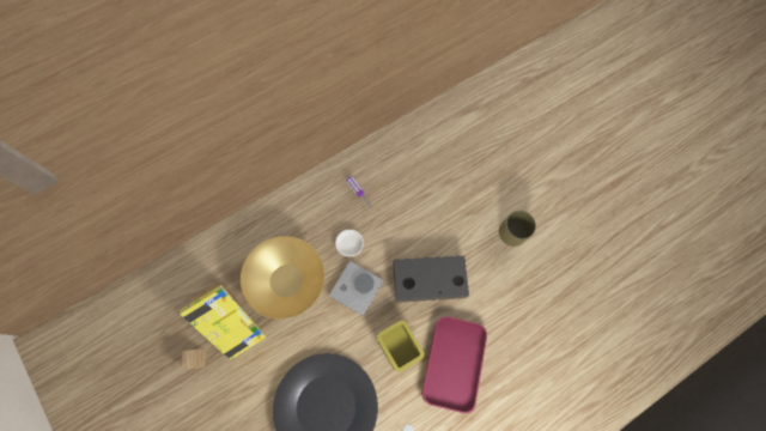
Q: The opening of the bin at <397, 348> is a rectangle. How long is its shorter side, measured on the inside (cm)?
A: 4.8
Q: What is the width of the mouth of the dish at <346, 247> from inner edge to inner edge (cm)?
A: 5.2
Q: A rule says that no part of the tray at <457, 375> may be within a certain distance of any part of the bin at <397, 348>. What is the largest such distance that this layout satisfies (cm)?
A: 1.4
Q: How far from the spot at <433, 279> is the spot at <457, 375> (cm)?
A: 18.5
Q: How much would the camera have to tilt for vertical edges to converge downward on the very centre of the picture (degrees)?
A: 17
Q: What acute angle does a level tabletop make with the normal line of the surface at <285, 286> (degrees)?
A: 90
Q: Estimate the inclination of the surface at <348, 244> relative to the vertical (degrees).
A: 89
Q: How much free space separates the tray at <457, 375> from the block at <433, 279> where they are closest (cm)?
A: 3.5
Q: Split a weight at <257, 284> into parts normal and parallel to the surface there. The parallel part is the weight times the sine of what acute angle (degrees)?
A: 41
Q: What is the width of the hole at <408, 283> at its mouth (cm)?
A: 2.4
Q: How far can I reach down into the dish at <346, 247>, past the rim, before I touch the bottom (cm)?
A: 1.2
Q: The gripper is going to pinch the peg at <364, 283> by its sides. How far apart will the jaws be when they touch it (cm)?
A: 3.9
